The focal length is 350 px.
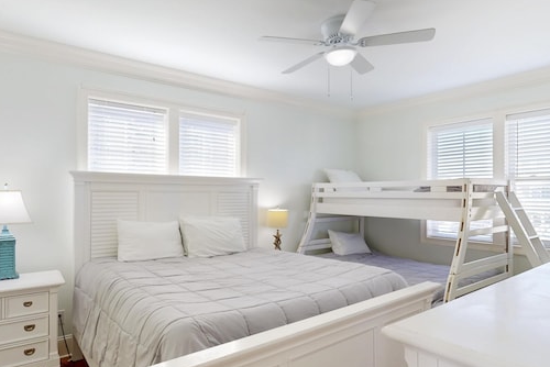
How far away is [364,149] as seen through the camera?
5.13 m

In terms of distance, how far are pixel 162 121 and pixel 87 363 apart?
2.18 metres

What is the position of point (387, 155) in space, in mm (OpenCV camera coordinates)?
(1507, -371, 4841)

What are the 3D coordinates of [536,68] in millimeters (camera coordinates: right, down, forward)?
(2445, -1074, 3464)

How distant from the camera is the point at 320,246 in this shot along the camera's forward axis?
4469 mm

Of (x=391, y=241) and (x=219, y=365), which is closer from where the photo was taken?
(x=219, y=365)

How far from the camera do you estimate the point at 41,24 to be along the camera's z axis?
96.6 inches

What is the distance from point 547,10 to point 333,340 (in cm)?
247

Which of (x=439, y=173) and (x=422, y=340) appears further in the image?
(x=439, y=173)

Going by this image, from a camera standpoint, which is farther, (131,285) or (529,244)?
(529,244)

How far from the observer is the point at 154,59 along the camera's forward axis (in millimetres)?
3148

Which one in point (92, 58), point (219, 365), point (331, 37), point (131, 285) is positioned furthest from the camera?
point (92, 58)

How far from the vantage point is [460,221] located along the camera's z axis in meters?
3.01

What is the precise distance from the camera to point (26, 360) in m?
2.22

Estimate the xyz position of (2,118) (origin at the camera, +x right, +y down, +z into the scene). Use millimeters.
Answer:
(-2055, -492, 2593)

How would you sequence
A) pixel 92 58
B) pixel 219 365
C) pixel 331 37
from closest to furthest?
1. pixel 219 365
2. pixel 331 37
3. pixel 92 58

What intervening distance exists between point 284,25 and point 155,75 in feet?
4.72

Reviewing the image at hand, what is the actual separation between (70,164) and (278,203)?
2.30 meters

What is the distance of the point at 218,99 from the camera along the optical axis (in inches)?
151

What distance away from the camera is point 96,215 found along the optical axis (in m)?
2.92

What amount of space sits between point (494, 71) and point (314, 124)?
2014 millimetres

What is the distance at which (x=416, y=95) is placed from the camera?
4.38 meters

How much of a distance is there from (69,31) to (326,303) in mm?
2596
